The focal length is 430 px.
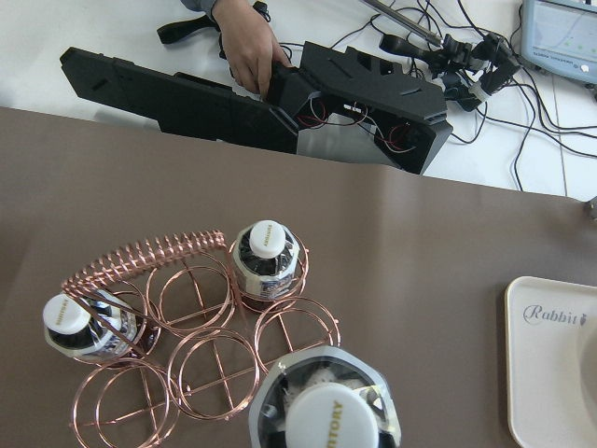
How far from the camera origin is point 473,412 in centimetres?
52.1

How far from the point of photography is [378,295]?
22.63 inches

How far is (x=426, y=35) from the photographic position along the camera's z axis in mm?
861

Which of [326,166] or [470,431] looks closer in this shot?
[470,431]

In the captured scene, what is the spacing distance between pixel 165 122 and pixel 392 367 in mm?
520

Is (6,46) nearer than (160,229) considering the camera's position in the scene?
No

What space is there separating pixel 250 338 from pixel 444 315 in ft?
0.832

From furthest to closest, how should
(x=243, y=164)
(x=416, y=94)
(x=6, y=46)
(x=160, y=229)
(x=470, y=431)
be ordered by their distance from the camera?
(x=6, y=46) → (x=416, y=94) → (x=243, y=164) → (x=160, y=229) → (x=470, y=431)

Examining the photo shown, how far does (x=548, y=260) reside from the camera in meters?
0.608

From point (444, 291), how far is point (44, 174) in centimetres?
58.6

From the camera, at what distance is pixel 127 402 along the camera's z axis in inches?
19.93

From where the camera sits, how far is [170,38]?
2.605ft

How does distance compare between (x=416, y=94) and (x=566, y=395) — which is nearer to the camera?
(x=566, y=395)

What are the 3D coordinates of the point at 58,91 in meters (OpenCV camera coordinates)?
(-0.422, -0.236, 0.758)

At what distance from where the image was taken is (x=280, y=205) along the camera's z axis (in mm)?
622

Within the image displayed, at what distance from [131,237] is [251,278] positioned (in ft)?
0.840

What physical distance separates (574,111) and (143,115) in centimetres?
84.7

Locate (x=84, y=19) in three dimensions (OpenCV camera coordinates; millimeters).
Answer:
(-405, -392, 816)

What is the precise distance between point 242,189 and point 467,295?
34.5 cm

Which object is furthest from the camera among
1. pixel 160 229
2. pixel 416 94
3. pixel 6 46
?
pixel 6 46

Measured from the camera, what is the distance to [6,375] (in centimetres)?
51.1

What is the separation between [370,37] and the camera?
87.6 centimetres

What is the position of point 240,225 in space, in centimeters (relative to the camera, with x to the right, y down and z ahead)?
(-8.2, -0.2, 60.7)
